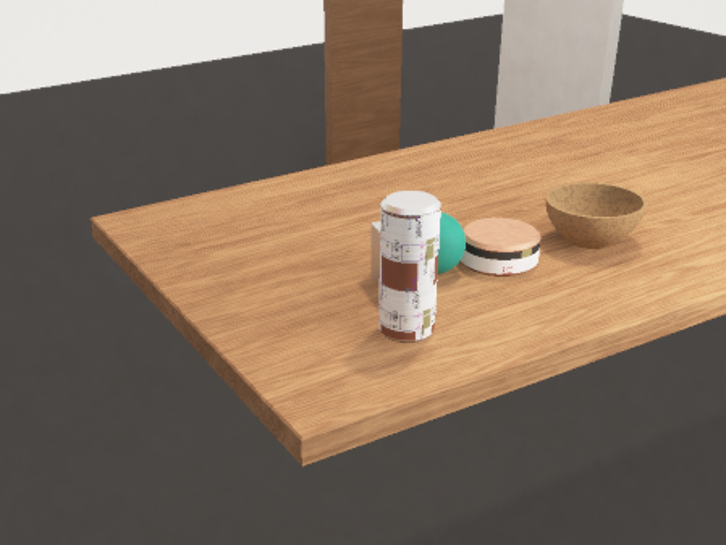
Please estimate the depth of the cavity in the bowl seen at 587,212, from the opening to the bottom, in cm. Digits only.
5

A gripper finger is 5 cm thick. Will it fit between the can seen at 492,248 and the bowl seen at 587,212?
No.

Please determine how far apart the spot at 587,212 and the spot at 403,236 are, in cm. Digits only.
36

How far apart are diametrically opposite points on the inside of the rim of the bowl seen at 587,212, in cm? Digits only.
10

